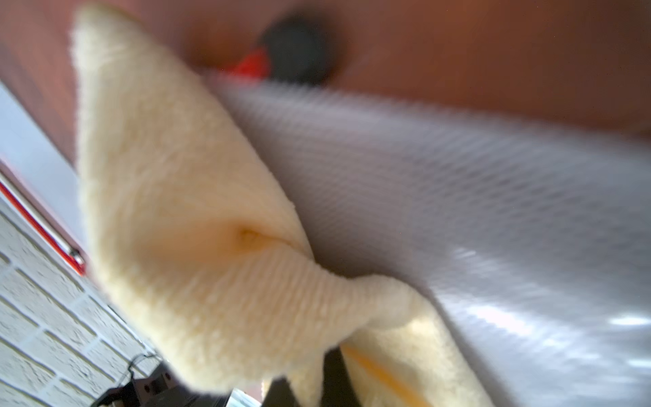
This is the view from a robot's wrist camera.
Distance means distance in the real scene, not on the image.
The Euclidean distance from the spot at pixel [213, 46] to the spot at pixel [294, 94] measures 27 mm.
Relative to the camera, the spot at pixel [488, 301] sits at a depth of 68 mm.
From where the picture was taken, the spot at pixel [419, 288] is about 79 mm away.
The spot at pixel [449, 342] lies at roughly 78 mm from the camera.
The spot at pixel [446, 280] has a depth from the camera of 71 mm.
